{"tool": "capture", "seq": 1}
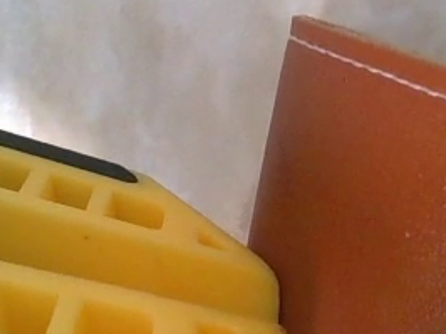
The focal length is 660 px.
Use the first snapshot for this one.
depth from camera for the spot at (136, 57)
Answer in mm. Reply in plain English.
The estimated depth of the spot at (136, 57) from the camera is 171 mm.
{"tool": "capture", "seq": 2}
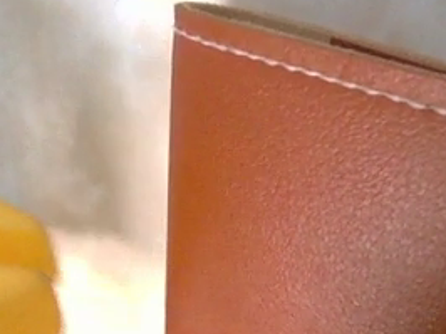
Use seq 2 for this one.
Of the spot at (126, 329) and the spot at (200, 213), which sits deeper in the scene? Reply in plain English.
For the spot at (126, 329) versus the spot at (200, 213), the deeper object is the spot at (126, 329).
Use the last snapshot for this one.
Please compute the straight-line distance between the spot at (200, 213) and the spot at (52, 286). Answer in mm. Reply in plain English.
Between the spot at (200, 213) and the spot at (52, 286), the distance is 32 mm.
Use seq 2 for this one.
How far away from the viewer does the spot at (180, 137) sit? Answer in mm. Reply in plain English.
The image puts the spot at (180, 137) at a depth of 107 mm.
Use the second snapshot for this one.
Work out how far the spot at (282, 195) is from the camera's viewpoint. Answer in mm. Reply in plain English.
Along the camera's viewing axis, the spot at (282, 195) is 94 mm out.
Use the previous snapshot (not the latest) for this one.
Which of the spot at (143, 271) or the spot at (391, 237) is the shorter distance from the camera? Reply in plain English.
In the comparison between the spot at (143, 271) and the spot at (391, 237), the closer to the camera is the spot at (391, 237).
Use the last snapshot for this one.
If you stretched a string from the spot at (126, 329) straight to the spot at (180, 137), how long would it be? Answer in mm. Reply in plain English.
The segment joining the spot at (126, 329) and the spot at (180, 137) has a length of 59 mm.
